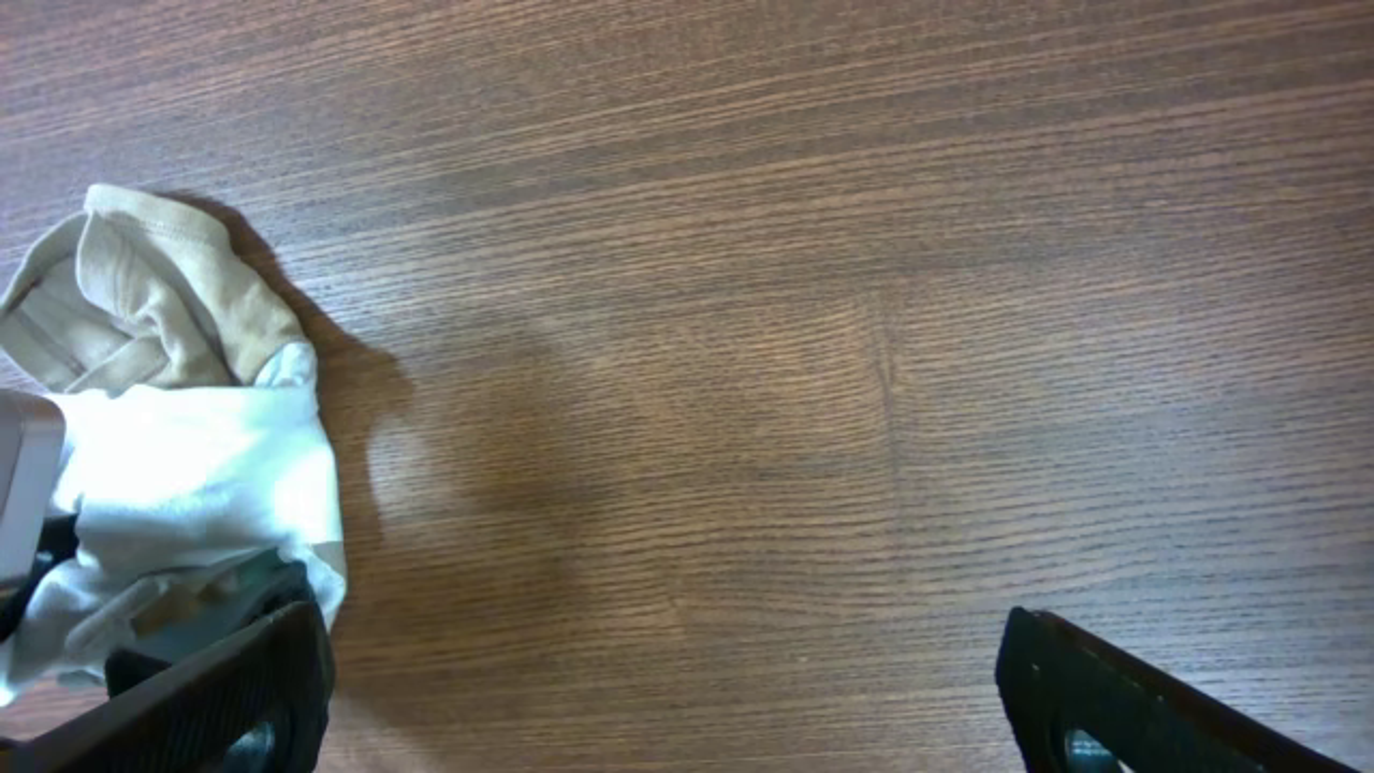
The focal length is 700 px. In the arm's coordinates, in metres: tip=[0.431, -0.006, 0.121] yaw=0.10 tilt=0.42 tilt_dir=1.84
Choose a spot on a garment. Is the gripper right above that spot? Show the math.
Garment: at (151, 329)
Where the gripper would land: (711, 485)
Error right in the image: about -0.195 m
Error up in the image: about 0.050 m
Image right, in the arm's axes = (cos(yaw), sin(yaw)) = (cos(0.10), sin(0.10)) = (0.995, 0.100)
Image up, in the arm's axes = (-sin(yaw), cos(yaw)) = (-0.100, 0.995)
Move = error right * image right + error up * image up = -0.195 * (0.995, 0.100) + 0.050 * (-0.100, 0.995) = (-0.199, 0.030) m
New position = tip + move = (0.431, -0.006) + (-0.199, 0.030) = (0.232, 0.024) m
Distance to move = sqrt((-0.199)^2 + 0.030^2) = 0.201 m
Lined up (within 0.02 m)? 0.201 >= 0.02, so no
